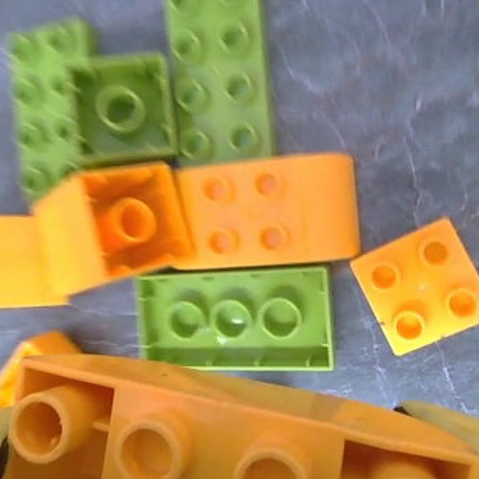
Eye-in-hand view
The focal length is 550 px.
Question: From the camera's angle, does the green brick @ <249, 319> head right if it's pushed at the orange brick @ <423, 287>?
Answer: Yes.

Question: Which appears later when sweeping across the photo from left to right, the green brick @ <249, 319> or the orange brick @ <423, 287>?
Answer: The orange brick.

